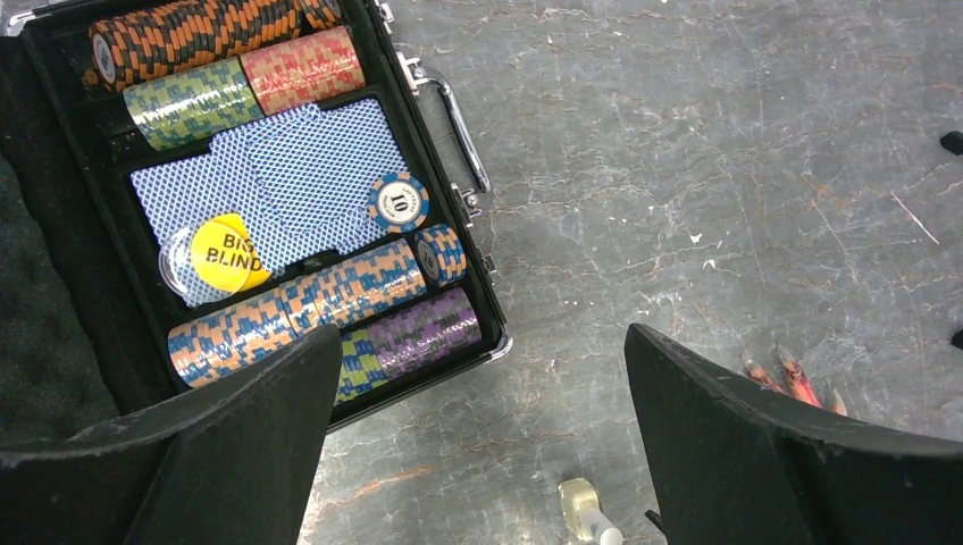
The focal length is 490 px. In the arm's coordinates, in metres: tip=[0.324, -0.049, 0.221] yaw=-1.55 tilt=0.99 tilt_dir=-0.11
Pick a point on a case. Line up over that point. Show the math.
Case: at (75, 147)
Spot straight below the gripper: (435, 328)
Gap right in the picture ≈ -0.207 m
Gap up in the picture ≈ 0.105 m
Picture right, in the arm's axes = (cos(yaw), sin(yaw)) = (cos(-1.55), sin(-1.55)) = (0.021, -1.000)
Picture up, in the arm's axes = (-sin(yaw), cos(yaw)) = (1.000, 0.021)
Move = gap right × picture right + gap up × picture up = -0.207 × (0.021, -1.000) + 0.105 × (1.000, 0.021) = (0.101, 0.209) m
Target = tip + move = (0.324, -0.049) + (0.101, 0.209) = (0.425, 0.160) m
Distance to move = √(0.101² + 0.209²) = 0.232 m
Already lined up (within 0.02 m)? 0.232 ≥ 0.02, so no
